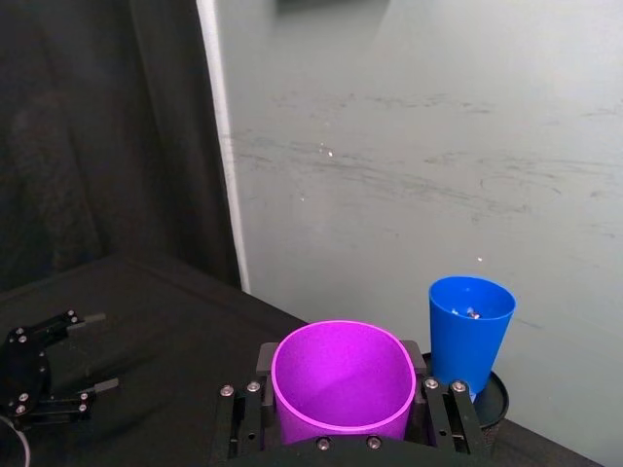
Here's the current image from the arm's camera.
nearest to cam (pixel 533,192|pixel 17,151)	Pixel 533,192.
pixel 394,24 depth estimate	61.0 cm.
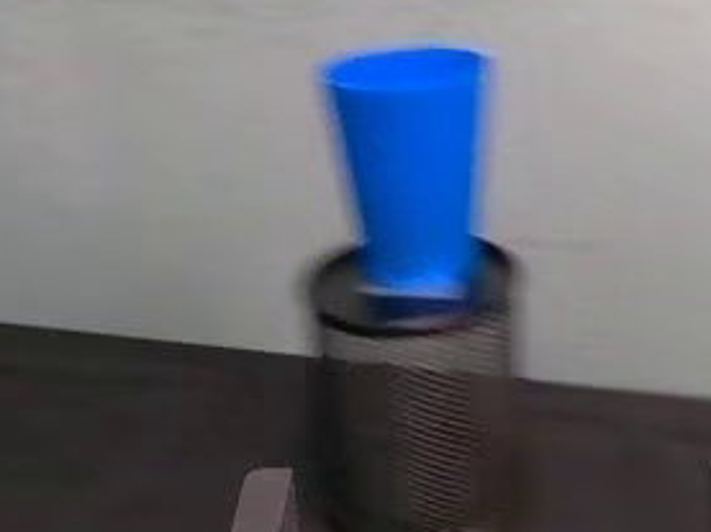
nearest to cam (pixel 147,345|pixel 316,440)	Pixel 316,440.
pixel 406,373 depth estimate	36.1 cm.
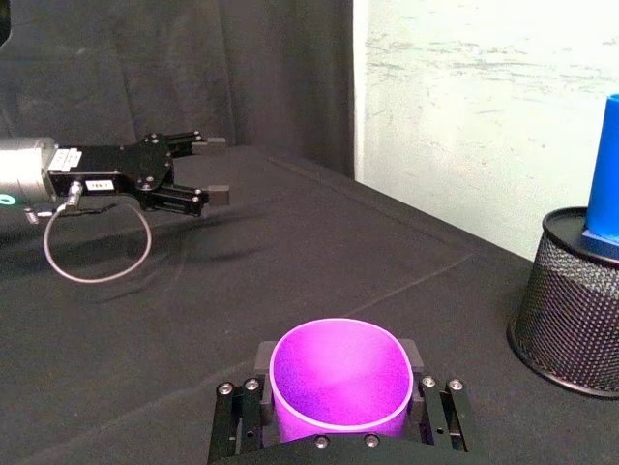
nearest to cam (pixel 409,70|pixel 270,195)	Pixel 270,195.
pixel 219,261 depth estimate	41.4 cm.
